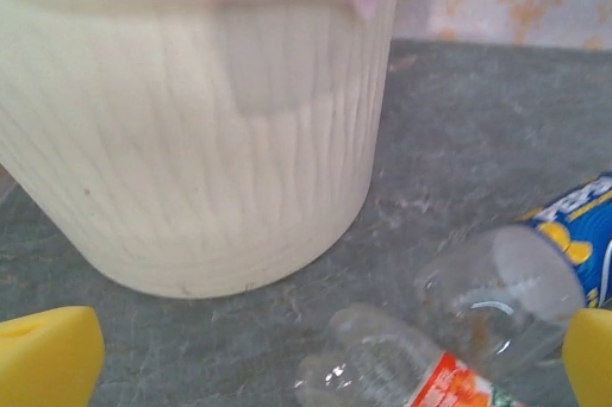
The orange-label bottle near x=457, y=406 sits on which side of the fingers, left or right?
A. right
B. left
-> A. right
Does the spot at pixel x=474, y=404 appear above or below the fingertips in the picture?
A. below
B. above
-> A. below
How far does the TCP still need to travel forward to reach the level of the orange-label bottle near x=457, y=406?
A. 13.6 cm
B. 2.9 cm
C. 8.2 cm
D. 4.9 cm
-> D. 4.9 cm
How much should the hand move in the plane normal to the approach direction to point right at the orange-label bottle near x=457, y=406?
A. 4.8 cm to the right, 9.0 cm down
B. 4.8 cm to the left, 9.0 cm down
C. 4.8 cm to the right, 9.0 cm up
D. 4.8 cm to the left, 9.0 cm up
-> A. 4.8 cm to the right, 9.0 cm down
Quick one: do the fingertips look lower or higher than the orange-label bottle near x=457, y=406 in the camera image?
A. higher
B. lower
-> A. higher
